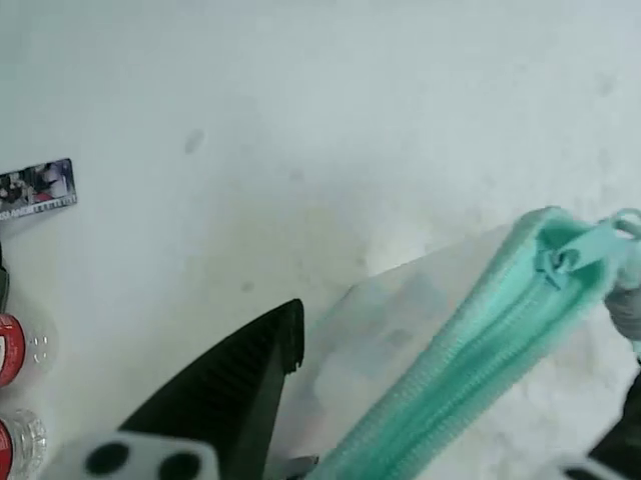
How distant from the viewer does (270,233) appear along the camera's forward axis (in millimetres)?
366

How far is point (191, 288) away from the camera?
382 mm

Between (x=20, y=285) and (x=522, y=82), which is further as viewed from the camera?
(x=20, y=285)

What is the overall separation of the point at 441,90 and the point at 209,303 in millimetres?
249

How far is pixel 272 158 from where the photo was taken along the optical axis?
1.242ft

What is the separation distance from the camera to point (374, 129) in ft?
1.159

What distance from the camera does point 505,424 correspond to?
287 mm

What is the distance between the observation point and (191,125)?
41.3 cm

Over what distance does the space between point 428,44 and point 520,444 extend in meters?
0.291

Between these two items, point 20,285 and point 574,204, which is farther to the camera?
point 20,285

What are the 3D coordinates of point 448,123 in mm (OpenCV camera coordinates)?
(87, -87, 335)

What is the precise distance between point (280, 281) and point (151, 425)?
0.270 m

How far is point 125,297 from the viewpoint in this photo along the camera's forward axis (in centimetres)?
40.5

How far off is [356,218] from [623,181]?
178 millimetres

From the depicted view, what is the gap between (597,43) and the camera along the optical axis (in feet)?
1.020

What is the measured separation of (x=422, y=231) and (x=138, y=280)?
9.94 inches

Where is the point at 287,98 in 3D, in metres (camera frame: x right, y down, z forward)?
(-0.037, -0.121, 0.384)

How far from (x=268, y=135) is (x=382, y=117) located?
9.8 cm

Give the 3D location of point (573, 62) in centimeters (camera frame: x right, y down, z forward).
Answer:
(16.8, -12.4, 31.4)

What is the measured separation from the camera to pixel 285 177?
1.218 ft

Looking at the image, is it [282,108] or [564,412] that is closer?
[564,412]
